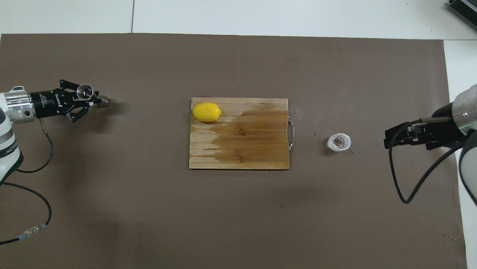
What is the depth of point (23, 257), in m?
0.815
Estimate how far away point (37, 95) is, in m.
0.719
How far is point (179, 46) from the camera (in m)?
0.925
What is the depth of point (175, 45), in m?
0.925
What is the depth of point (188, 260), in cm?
82.1
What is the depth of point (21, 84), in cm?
89.8
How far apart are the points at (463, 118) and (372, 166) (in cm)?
53.3
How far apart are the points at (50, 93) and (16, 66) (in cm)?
32.5
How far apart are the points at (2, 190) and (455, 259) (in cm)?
150.3
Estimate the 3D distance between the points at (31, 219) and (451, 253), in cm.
136.9
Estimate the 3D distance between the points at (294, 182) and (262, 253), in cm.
25.1
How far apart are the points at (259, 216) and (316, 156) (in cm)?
27.9
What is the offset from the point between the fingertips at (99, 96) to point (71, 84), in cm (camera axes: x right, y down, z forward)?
-6.1, -3.0, -5.0
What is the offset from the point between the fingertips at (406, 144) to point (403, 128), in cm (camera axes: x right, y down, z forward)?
-6.4, -3.2, -9.0
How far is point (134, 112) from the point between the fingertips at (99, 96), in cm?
11.7
